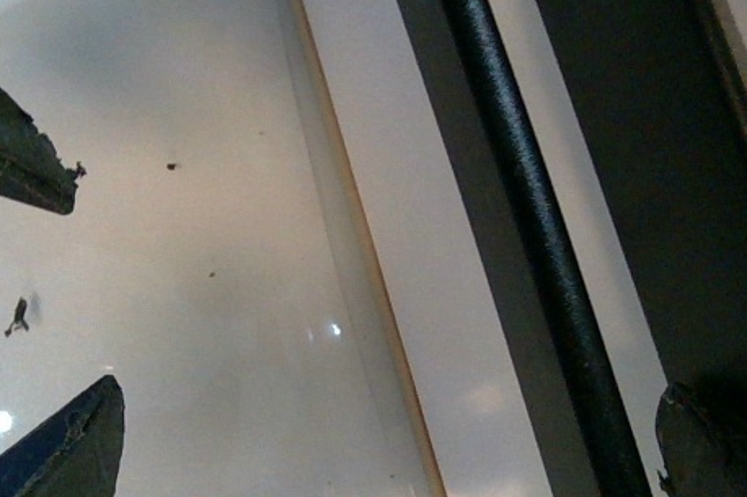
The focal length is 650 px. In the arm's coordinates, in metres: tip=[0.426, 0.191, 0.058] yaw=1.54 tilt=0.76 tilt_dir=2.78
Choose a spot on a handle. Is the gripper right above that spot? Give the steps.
Handle: pixel (517, 189)
Going straight down, the gripper lands at: (240, 391)
Gap right in the picture ≈ 0.007 m
Gap up in the picture ≈ 0.028 m
Picture right, in the arm's axes = (cos(yaw), sin(yaw)) = (cos(1.54), sin(1.54)) = (0.031, 1.000)
Picture up, in the arm's axes = (-sin(yaw), cos(yaw)) = (-1.000, 0.031)
Move = gap right * picture right + gap up * picture up = 0.007 * (0.031, 1.000) + 0.028 * (-1.000, 0.031) = (-0.028, 0.008) m
New position = tip + move = (0.426, 0.191) + (-0.028, 0.008) = (0.398, 0.199) m
Length of the move = sqrt((-0.028)^2 + 0.008^2) = 0.029 m
Lined up (within 0.02 m)? 0.029 >= 0.02, so no
